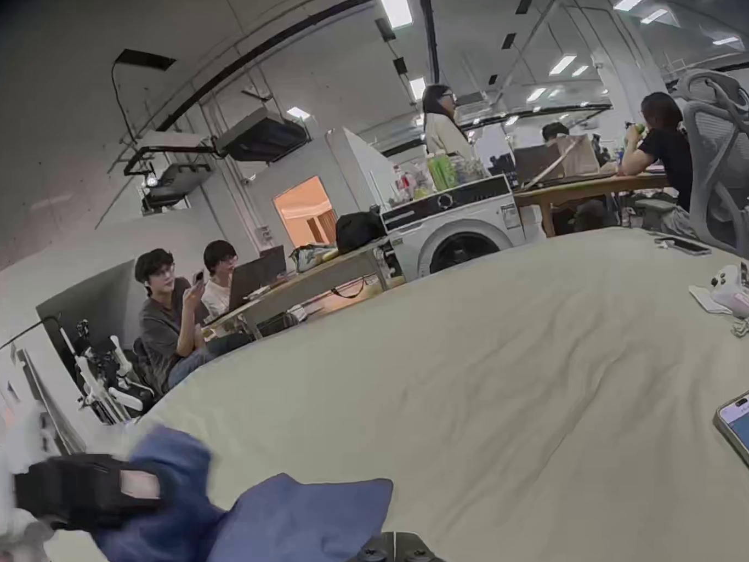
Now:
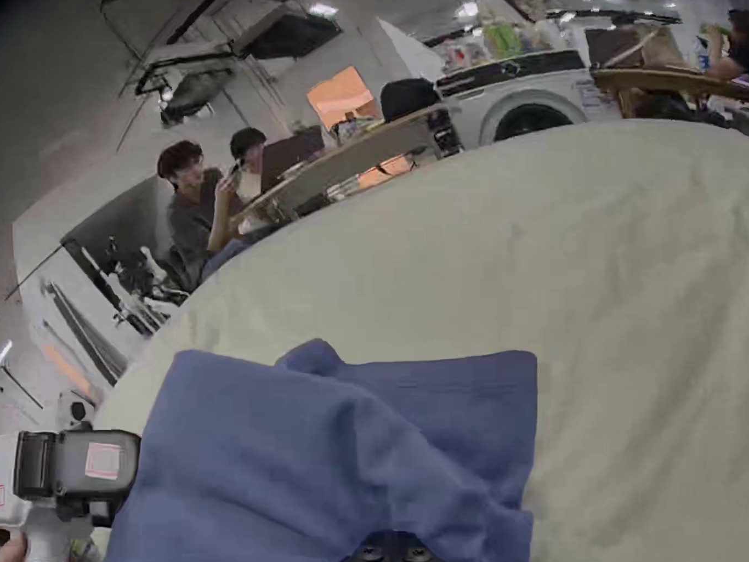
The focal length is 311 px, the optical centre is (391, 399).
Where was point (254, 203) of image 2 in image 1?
[222, 318]
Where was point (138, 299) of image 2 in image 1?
[103, 387]
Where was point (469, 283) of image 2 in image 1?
[371, 434]
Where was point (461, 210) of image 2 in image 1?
[380, 367]
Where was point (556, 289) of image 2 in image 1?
[416, 439]
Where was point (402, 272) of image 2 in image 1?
[335, 421]
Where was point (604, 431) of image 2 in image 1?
[420, 516]
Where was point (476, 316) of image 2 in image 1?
[371, 457]
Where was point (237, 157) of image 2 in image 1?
[208, 266]
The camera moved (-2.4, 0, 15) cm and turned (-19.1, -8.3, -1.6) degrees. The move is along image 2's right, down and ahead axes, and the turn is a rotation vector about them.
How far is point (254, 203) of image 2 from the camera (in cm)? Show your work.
Match in image 1: (222, 318)
Lens distortion: too large to triangulate
Depth by eye ≈ 106.2 cm
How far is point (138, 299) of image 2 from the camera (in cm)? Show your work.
Match in image 1: (103, 387)
Lens distortion: too large to triangulate
Depth by eye ≈ 228.9 cm
